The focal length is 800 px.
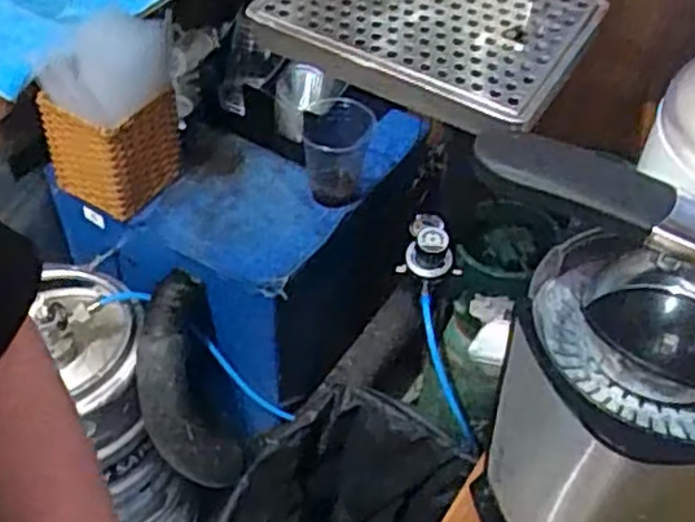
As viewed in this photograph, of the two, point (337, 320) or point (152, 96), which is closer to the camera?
point (152, 96)

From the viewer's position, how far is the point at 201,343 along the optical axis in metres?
0.997

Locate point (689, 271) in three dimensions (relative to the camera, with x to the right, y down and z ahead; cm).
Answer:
(17.6, 0.5, 42.0)

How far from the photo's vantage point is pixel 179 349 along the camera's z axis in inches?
37.49

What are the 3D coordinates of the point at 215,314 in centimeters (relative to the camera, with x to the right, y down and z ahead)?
(-16.8, 6.7, 100.7)

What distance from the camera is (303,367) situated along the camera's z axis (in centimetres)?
116.6

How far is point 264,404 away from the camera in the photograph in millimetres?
1068

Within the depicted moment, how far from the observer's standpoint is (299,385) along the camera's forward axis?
1.166 metres

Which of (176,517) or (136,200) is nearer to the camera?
(136,200)

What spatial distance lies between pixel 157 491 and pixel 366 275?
422mm

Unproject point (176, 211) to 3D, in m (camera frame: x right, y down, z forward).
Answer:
(-0.215, -0.062, 0.997)

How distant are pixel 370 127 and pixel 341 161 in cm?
6.1

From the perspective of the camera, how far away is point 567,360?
0.472 m

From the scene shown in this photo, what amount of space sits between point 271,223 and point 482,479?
19.58 inches

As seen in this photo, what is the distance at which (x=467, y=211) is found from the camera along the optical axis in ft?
3.309

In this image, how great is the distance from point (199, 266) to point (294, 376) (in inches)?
10.83

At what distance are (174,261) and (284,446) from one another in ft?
0.926

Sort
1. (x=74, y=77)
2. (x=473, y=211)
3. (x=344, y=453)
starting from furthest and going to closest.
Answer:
(x=344, y=453), (x=473, y=211), (x=74, y=77)

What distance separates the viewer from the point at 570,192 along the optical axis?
41.2 centimetres

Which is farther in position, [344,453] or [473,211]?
[344,453]

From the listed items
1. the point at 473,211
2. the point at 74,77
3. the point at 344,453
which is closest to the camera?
the point at 74,77

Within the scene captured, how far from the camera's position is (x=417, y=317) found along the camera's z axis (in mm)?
1117

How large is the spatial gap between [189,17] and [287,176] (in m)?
0.260
